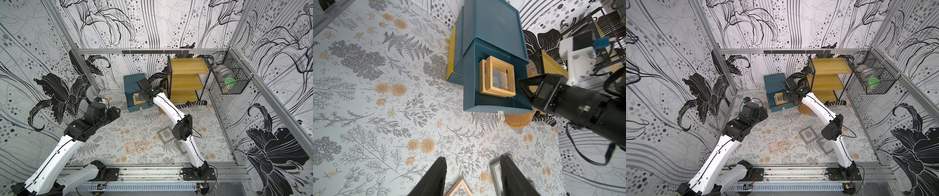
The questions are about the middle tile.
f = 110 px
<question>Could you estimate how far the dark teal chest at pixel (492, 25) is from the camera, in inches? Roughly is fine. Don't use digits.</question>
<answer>twelve inches</answer>
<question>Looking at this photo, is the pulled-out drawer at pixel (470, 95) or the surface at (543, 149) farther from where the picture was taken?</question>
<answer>the surface at (543, 149)</answer>
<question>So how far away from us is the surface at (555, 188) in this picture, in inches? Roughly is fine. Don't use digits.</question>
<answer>twenty-two inches</answer>
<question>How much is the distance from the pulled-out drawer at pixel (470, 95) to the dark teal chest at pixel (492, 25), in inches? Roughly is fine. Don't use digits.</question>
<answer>eight inches</answer>
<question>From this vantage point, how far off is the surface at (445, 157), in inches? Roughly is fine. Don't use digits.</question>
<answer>fourteen inches</answer>
